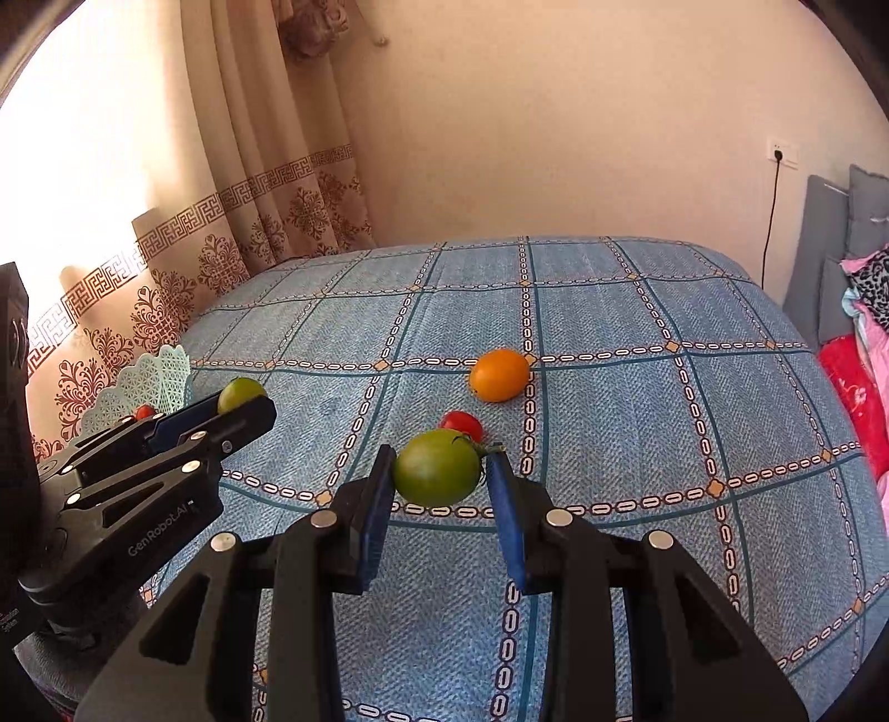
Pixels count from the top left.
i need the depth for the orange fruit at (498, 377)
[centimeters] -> 22.9 cm.
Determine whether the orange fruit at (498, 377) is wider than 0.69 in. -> Yes.
